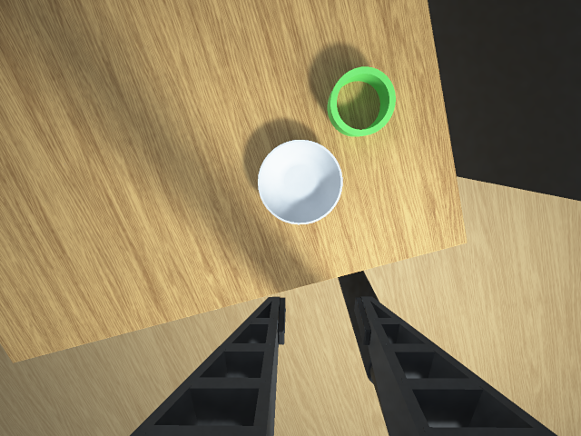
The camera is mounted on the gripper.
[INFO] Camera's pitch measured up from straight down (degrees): 15°
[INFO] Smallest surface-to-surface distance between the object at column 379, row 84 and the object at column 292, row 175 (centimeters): 3.6 cm
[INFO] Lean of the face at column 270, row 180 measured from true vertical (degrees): 44°
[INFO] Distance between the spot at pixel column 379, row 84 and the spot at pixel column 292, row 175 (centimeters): 19.1 cm
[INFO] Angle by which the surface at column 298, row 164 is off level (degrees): 2°
